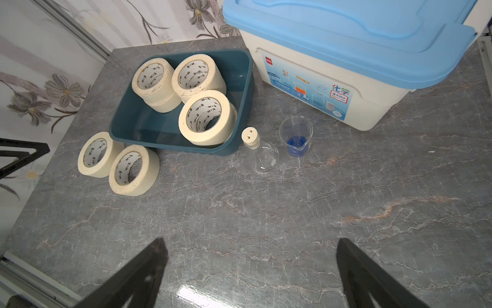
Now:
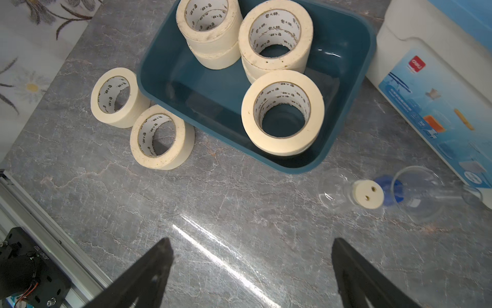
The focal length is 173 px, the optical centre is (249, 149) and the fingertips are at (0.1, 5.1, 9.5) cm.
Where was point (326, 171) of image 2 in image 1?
[255, 149]
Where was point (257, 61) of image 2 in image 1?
[185, 92]
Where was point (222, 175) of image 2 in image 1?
[183, 182]
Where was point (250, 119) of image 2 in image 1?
[185, 127]
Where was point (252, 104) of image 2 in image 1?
[185, 118]
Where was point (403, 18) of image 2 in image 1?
[247, 41]
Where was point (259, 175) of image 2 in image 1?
[209, 170]
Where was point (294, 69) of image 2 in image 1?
[208, 89]
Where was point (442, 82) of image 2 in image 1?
[281, 64]
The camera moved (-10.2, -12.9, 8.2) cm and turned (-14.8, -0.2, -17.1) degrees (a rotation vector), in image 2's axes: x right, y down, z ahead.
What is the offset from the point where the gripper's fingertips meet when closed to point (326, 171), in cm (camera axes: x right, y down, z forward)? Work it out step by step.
Same point in image 1: (255, 149)
Lens distortion: small
With the camera's turn undone = (255, 149) rotated by (14.8, 0.2, 17.1) degrees = (262, 106)
Shift in y = 106 − 171 = -65 px
Pixels from centre = 106 − 149 = -43 px
Depth = (focal length × move down − pixels from centre × move ahead) / shift = (173 × (-12.9) − (-43) × 8.2) / (-65) = (-2231.7 − (-352.6)) / (-65) = -1879.1 / (-65) = 28.9 cm
Right of the camera ≈ 12.8 cm
Down from the camera ≈ 3.3 cm
Offset = (right, down, depth) − fingertips = (12.8, 3.3, 28.9) − (0.1, 5.1, 9.5) = (12.7, -1.8, 19.4) cm
Between the fingers? no
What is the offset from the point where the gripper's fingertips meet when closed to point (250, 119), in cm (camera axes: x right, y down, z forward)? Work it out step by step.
Same point in image 1: (185, 127)
Lens distortion: small
With the camera's turn undone = (185, 127) rotated by (14.8, 0.2, 17.1) degrees = (197, 60)
Shift in y = 60 − 119 = -59 px
Pixels from centre = 60 − 149 = -89 px
Depth = (focal length × move down − pixels from centre × move ahead) / shift = (173 × (-12.9) − (-89) × 8.2) / (-59) = (-2231.7 − (-729.8)) / (-59) = -1501.9 / (-59) = 25.5 cm
Right of the camera ≈ 0.2 cm
Down from the camera ≈ -4.1 cm
Offset = (right, down, depth) − fingertips = (0.2, -4.1, 25.5) − (0.1, 5.1, 9.5) = (0.1, -9.2, 16.0) cm
Between the fingers? no
